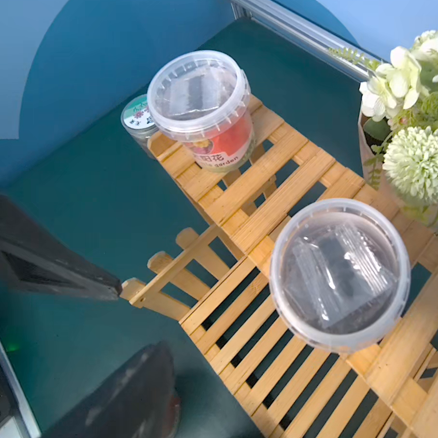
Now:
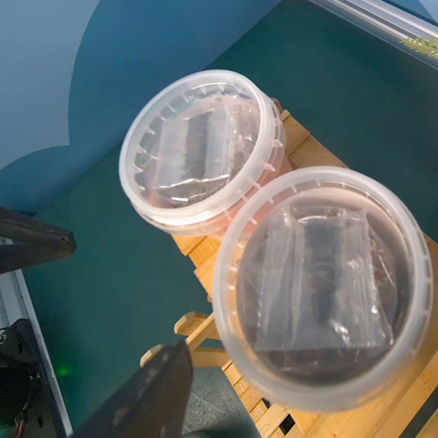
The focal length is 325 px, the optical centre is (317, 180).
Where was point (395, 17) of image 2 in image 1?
[328, 40]
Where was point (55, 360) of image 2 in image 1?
[3, 337]
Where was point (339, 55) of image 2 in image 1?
[284, 69]
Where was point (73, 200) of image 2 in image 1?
[24, 191]
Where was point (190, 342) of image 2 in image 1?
[161, 279]
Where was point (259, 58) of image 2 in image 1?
hidden
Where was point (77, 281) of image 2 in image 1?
hidden
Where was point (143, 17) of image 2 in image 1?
[106, 24]
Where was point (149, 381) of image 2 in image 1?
on the gripper
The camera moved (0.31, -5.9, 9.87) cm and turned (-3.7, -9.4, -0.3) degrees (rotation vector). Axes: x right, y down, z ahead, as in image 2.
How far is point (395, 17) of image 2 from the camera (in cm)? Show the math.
Same point in image 1: (328, 40)
Lens distortion: small, but non-square pixels can throw off triangulation
Estimated depth: about 52.7 cm
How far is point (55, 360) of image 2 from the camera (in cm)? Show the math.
Same point in image 1: (3, 337)
Lens distortion: small, but non-square pixels can throw off triangulation
Estimated depth: about 47.2 cm
